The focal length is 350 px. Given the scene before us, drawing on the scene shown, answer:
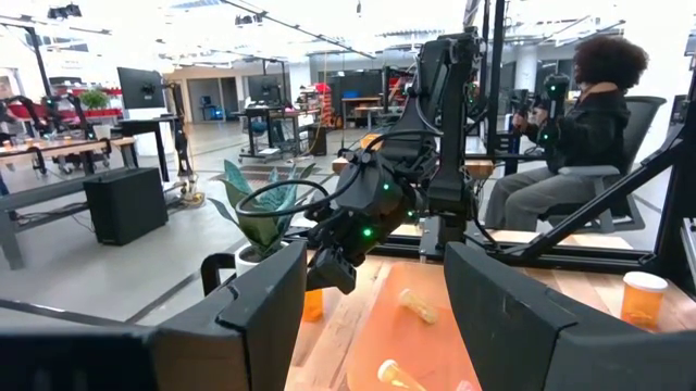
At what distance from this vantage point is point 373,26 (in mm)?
5128

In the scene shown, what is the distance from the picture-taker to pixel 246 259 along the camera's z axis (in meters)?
0.615

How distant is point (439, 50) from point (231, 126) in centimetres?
576.4

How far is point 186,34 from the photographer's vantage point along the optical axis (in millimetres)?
5361

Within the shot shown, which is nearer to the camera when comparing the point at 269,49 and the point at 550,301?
the point at 550,301

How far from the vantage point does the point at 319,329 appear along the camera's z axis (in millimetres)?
531

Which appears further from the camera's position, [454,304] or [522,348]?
[454,304]

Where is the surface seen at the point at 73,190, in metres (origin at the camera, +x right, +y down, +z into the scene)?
(-2.758, -0.074, 3.467)

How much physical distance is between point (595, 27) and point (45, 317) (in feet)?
20.489

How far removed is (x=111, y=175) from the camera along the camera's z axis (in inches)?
128.91

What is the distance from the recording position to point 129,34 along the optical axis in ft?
16.877

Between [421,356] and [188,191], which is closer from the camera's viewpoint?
[421,356]

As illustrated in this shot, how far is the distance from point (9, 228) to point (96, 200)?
650 millimetres

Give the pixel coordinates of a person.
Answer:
(575,129)

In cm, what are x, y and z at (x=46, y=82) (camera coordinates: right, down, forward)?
(-393.0, -150.2, 449.8)

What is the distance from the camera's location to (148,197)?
344.9 centimetres

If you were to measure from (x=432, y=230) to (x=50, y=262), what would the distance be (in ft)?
11.321

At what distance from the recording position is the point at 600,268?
2.156ft
